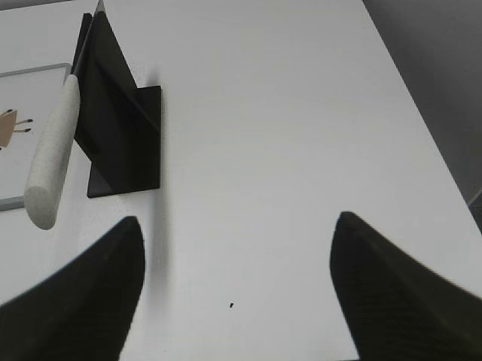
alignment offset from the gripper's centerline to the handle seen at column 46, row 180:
12 cm to the left, 3 cm down
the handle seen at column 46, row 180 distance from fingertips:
17 cm
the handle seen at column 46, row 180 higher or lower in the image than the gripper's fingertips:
higher
